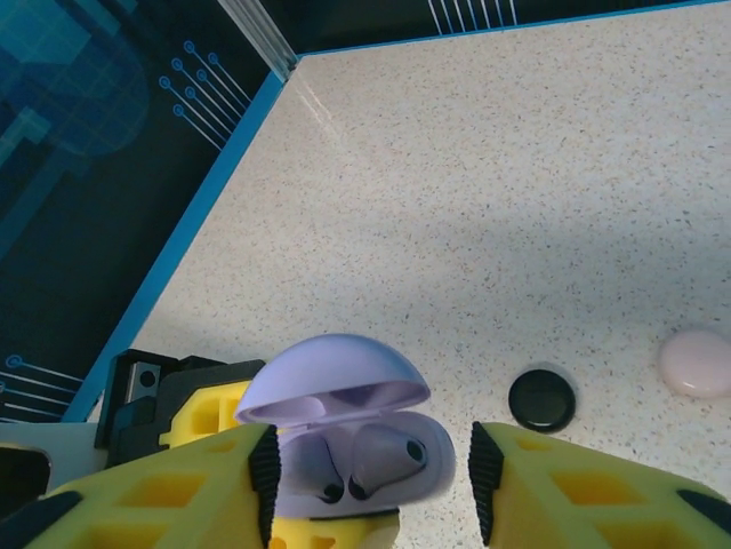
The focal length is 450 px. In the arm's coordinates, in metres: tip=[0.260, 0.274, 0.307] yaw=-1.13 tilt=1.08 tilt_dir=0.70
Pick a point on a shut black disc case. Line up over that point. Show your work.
Shut black disc case: pixel (541, 400)
Where the gripper would land: (392, 453)
Gap right in the image ≈ 0.011 m
Gap up in the image ≈ 0.082 m
Image right, in the arm's axes = (cos(yaw), sin(yaw)) = (cos(-1.13), sin(-1.13)) = (0.427, -0.904)
Image up, in the arm's axes = (-sin(yaw), cos(yaw)) = (0.904, 0.427)
Move = gap right × image right + gap up × image up = 0.011 × (0.427, -0.904) + 0.082 × (0.904, 0.427) = (0.079, 0.025) m
Goal = tip + move = (0.260, 0.274) + (0.079, 0.025) = (0.339, 0.299) m
Distance to move = √(0.079² + 0.025²) = 0.083 m
Lined up before the move (within 0.02 m)? 0.083 ≥ 0.02, so no
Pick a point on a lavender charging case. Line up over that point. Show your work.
Lavender charging case: pixel (440, 463)
Where the gripper would land: (392, 453)
Gap right in the image ≈ 0.008 m
Gap up in the image ≈ -0.002 m
Image right, in the arm's axes = (cos(yaw), sin(yaw)) = (cos(-1.13), sin(-1.13)) = (0.427, -0.904)
Image up, in the arm's axes = (-sin(yaw), cos(yaw)) = (0.904, 0.427)
Move = gap right × image right + gap up × image up = 0.008 × (0.427, -0.904) + (-0.002) × (0.904, 0.427) = (0.002, -0.008) m
Goal = tip + move = (0.260, 0.274) + (0.002, -0.008) = (0.262, 0.266) m
Distance to move = √(0.002² + (-0.008)²) = 0.008 m
Lined up before the move (within 0.02 m)? 0.008 < 0.02, so yes
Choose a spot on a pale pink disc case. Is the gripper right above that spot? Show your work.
Pale pink disc case: pixel (695, 363)
Where the gripper would land: (392, 453)
Gap right in the image ≈ 0.116 m
Gap up in the image ≈ 0.093 m
Image right, in the arm's axes = (cos(yaw), sin(yaw)) = (cos(-1.13), sin(-1.13)) = (0.427, -0.904)
Image up, in the arm's axes = (-sin(yaw), cos(yaw)) = (0.904, 0.427)
Move = gap right × image right + gap up × image up = 0.116 × (0.427, -0.904) + 0.093 × (0.904, 0.427) = (0.134, -0.065) m
Goal = tip + move = (0.260, 0.274) + (0.134, -0.065) = (0.394, 0.209) m
Distance to move = √(0.134² + (-0.065)²) = 0.149 m
Lined up (within 0.02 m)? 0.149 ≥ 0.02, so no
